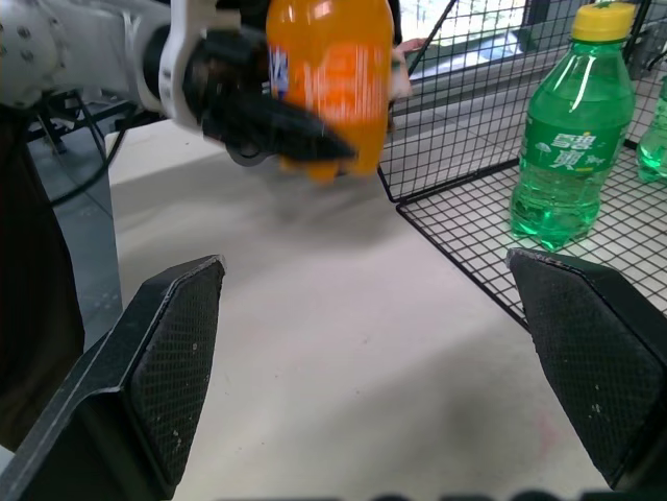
Question: Could you check which is nearer to the camera, pixel (608, 218) or pixel (286, 486)?
Answer: pixel (286, 486)

Question: In this picture, how far from the camera is pixel (416, 247)? (in centimeters)
Answer: 31.7

Question: From this vantage point, how far off is pixel (545, 154)? (in centimeters)
Answer: 26.3

Question: Let me know the depth of pixel (270, 396). (in centimeters)
Answer: 22.8

Question: I'd like the distance from the camera to pixel (329, 66). (in centimeters)
Answer: 20.7

Question: Range to pixel (296, 97)? (in centimeters)
Answer: 21.8

